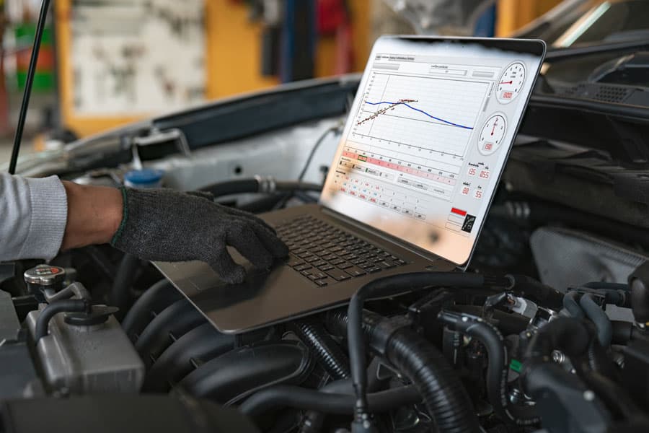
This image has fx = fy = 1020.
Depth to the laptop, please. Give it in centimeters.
That's 113.9 centimeters.
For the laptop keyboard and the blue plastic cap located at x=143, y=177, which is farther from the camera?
The blue plastic cap.
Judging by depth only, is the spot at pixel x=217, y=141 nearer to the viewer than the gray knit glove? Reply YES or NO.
NO
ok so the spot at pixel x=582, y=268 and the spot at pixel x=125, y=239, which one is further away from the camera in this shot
The more distant is the spot at pixel x=582, y=268.
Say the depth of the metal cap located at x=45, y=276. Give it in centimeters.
100.8 centimeters, roughly.
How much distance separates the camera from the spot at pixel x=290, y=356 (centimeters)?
94.2 centimeters or so.
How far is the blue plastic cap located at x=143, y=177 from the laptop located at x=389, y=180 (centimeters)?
Roughly 33.1 centimeters in a straight line.
